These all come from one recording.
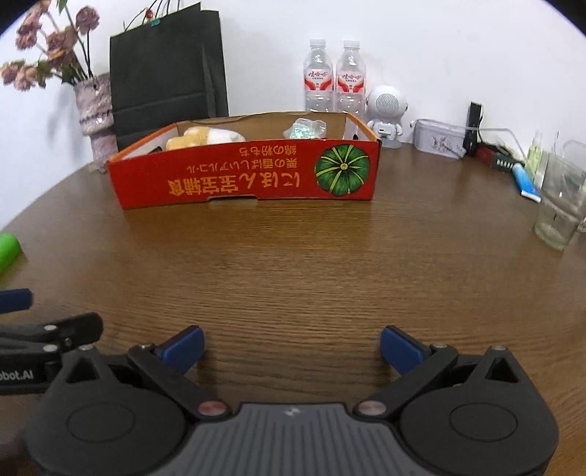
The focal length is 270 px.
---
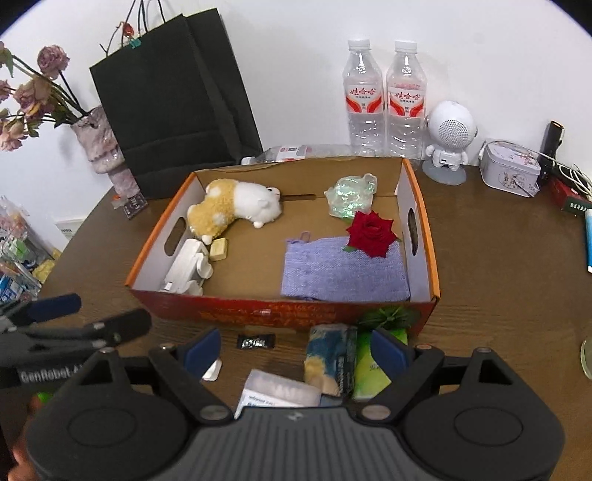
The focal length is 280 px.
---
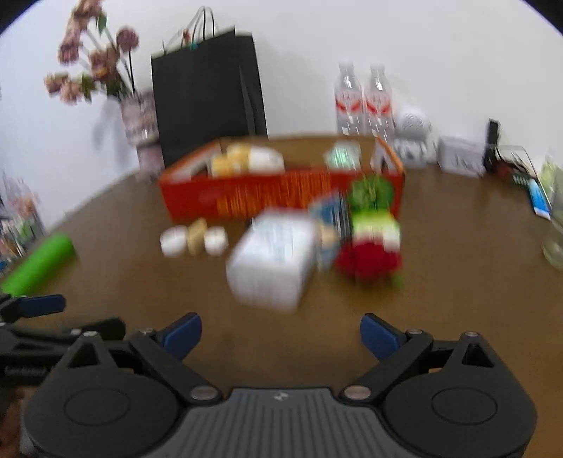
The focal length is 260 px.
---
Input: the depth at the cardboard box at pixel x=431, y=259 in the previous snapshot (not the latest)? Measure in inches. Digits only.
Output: 8.9
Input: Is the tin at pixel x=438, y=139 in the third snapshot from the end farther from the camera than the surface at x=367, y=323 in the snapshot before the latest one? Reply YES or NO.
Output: YES
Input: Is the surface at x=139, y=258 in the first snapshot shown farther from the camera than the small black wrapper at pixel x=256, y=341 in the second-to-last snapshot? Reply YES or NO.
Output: NO
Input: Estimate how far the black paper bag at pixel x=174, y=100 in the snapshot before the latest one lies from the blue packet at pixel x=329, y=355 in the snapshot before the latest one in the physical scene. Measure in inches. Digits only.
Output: 16.4
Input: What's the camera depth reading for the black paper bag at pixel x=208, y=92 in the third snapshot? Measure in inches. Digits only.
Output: 18.8
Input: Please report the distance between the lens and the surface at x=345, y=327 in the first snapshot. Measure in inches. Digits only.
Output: 6.4
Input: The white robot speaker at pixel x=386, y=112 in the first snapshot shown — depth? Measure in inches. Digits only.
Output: 18.1
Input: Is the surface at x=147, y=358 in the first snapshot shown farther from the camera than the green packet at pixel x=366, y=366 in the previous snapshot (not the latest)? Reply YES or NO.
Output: NO
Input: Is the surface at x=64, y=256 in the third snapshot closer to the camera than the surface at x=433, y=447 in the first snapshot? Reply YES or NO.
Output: NO
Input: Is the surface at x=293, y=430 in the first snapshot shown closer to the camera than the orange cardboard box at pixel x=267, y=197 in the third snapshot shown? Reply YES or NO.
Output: YES
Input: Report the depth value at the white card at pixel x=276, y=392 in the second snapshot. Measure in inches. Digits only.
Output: 8.2
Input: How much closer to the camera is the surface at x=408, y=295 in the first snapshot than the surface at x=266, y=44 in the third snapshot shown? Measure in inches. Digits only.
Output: 11.5
